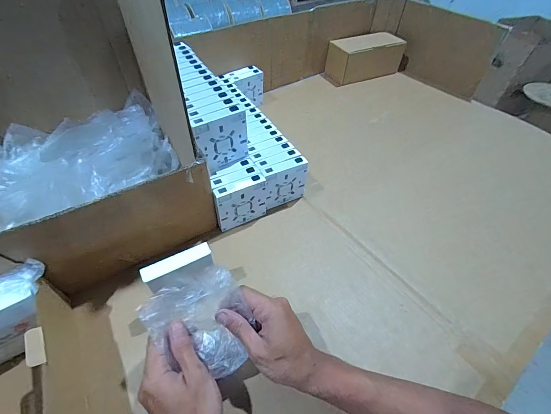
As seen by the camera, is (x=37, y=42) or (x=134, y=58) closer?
(x=37, y=42)

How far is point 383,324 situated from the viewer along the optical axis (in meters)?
0.412

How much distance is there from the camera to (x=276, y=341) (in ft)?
1.001

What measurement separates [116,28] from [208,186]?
12.66 inches

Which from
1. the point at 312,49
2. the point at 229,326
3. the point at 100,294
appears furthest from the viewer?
the point at 312,49

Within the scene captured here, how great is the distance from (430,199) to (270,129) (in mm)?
338

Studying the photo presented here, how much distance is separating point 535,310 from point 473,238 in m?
0.129

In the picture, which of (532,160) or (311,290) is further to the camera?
(532,160)

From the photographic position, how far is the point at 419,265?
18.45 inches

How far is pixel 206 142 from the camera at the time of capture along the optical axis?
437 mm

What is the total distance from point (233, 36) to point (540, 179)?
744 millimetres

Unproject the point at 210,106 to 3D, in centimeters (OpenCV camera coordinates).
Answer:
(-10.0, -15.5, 44.3)

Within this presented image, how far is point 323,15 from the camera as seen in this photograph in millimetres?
777

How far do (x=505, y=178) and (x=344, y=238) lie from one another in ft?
1.254

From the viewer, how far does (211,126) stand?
425mm

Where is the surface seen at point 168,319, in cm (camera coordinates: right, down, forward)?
(-11.8, 12.4, 31.8)

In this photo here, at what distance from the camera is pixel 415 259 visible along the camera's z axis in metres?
0.475

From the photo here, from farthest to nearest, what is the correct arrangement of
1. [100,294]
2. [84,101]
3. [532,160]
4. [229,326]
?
[532,160] > [84,101] > [100,294] > [229,326]

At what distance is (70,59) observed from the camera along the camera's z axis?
481mm

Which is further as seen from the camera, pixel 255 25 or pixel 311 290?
pixel 255 25

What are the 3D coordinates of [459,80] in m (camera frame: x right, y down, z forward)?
(0.551, -0.379, 0.864)

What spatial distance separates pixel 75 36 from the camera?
466 mm

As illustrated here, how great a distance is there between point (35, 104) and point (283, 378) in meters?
0.571
